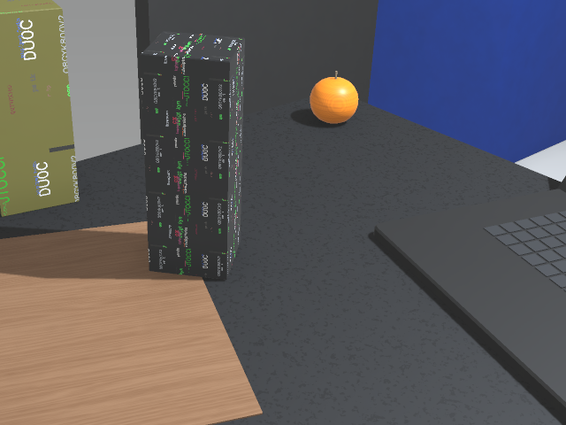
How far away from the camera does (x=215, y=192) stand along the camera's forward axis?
2.141 ft

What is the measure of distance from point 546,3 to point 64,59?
1.92 m

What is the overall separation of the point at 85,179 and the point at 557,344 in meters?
0.51

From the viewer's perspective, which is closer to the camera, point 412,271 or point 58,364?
point 58,364

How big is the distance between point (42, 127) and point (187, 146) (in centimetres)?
19.6

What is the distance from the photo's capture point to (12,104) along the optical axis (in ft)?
2.40

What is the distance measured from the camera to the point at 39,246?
728mm

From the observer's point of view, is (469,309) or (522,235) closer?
(469,309)

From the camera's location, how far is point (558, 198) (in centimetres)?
84.0

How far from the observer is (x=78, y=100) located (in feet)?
9.47

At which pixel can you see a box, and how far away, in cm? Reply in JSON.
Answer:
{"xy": [193, 151], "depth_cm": 63.8}

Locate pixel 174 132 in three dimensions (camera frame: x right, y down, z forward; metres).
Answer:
(-0.087, -0.064, 0.632)

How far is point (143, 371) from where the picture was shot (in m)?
0.58

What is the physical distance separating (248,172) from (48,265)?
0.27 meters

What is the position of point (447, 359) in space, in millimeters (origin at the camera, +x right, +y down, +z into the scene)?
(128, 115, 613)

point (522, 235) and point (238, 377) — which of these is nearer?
point (238, 377)

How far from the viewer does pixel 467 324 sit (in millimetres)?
650

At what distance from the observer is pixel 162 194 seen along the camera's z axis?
2.166ft
